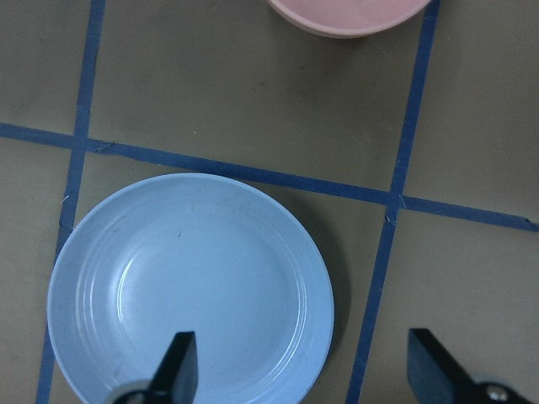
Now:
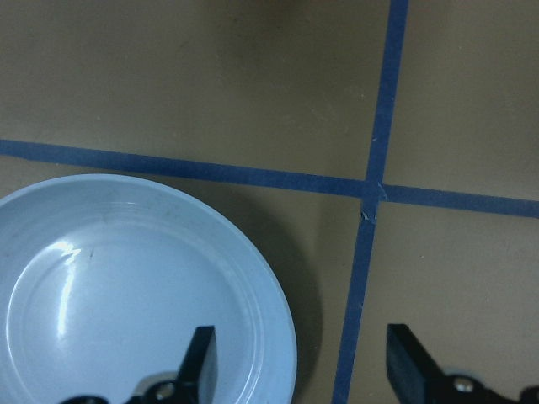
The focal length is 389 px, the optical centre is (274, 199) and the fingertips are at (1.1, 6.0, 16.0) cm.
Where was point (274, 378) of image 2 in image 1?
[312, 340]
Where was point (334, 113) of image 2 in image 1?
[369, 140]
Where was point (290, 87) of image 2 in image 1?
[337, 118]
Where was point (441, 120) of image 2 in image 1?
[449, 150]
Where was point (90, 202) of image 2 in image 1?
[184, 194]
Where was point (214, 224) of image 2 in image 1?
[277, 217]
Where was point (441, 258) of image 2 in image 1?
[444, 256]
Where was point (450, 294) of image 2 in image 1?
[450, 284]
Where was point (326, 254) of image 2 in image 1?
[356, 247]
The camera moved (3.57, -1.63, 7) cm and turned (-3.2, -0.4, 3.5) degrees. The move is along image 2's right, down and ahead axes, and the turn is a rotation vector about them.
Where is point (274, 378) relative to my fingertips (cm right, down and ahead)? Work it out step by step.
In image 1: (312, 340)
Lens distortion: small
Without the rotation = (312, 340) rotated by (3.2, 0.4, -3.5) degrees = (322, 313)
Parallax in y = 313 − 378 = -65 px
Pixels from centre = 313 − 199 = 114 px
Depth = (focal length × move down − pixels from centre × move ahead) / parallax = (389 × (-1.63) − 114 × 7) / (-65) = (-634.07 − 798) / (-65) = -1432.07 / (-65) = 22.0 cm
Right of the camera = (x − centre x) × depth / focal length = (274 − 274) × 22.0 / 389 = 0.0 cm
Down from the camera = (y − centre y) × depth / focal length = (378 − 199) × 22.0 / 389 = 10.1 cm
Offset = (right, down, depth) − fingertips = (0.0, 10.1, 22.0) − (1.1, 6.0, 16.0) = (-1.1, 4.1, 6.0) cm
Between the fingers? no
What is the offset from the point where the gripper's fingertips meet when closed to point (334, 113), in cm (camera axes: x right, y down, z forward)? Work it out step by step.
In image 1: (369, 140)
Lens distortion: small
Without the rotation = (369, 140) rotated by (3.2, 0.4, -3.5) degrees = (368, 112)
Parallax in x = 368 − 334 = 34 px
Pixels from centre = 368 − 274 = 94 px
Depth = (focal length × move right − pixels from centre × move ahead) / parallax = (389 × 3.57 − 94 × 7) / 34 = (1388.73 − 658) / 34 = 730.73 / 34 = 21.5 cm
Right of the camera = (x − centre x) × depth / focal length = (334 − 274) × 21.5 / 389 = 3.3 cm
Down from the camera = (y − centre y) × depth / focal length = (113 − 199) × 21.5 / 389 = -4.8 cm
Offset = (right, down, depth) − fingertips = (3.3, -4.8, 21.5) − (1.1, 6.0, 16.0) = (2.2, -10.8, 5.5) cm
Between the fingers? no
